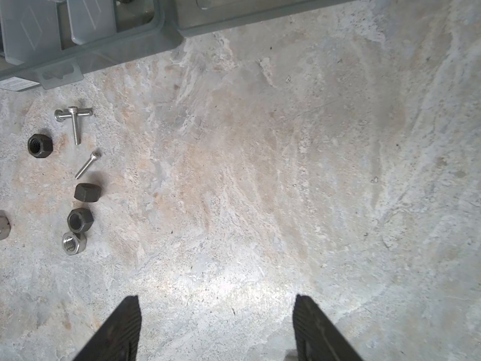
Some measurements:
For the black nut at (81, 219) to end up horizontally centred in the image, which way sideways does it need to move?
right

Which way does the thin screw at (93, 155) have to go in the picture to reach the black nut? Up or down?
down

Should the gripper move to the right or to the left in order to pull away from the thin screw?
right

